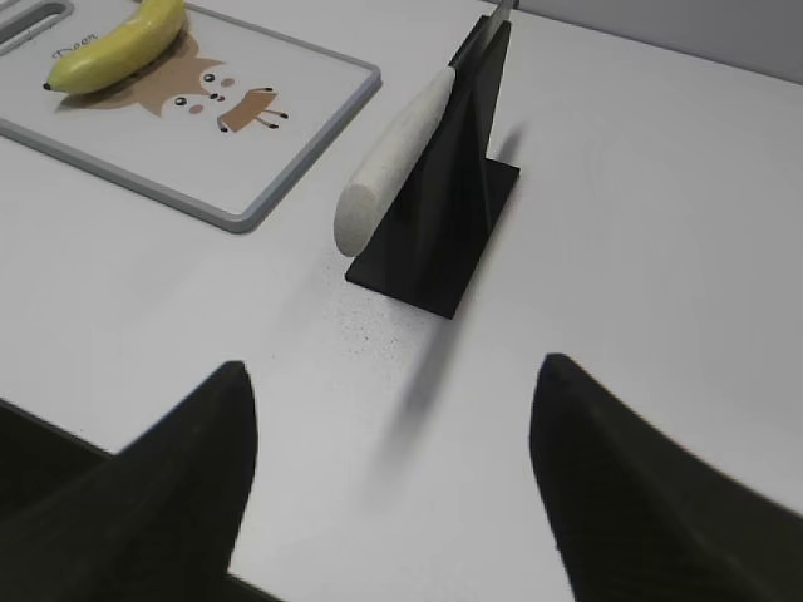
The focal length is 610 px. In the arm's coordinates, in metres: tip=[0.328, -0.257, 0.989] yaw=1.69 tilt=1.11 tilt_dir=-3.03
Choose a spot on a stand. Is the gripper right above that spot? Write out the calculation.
Stand: at (446, 213)
Spot straight below the gripper: below the picture
Gap right in the picture ≈ 0.039 m
Gap up in the picture ≈ 0.231 m
Picture right, in the arm's axes = (cos(yaw), sin(yaw)) = (cos(1.69), sin(1.69)) = (-0.119, 0.993)
Picture up, in the arm's axes = (-sin(yaw), cos(yaw)) = (-0.993, -0.119)
Move = gap right * picture right + gap up * picture up = 0.039 * (-0.119, 0.993) + 0.231 * (-0.993, -0.119) = (-0.234, 0.011) m
Goal = tip + move = (0.328, -0.257) + (-0.234, 0.011) = (0.094, -0.246) m
Distance to move = sqrt((-0.234)^2 + 0.011^2) = 0.234 m
Lined up (within 0.02 m)? 0.234 >= 0.02, so no
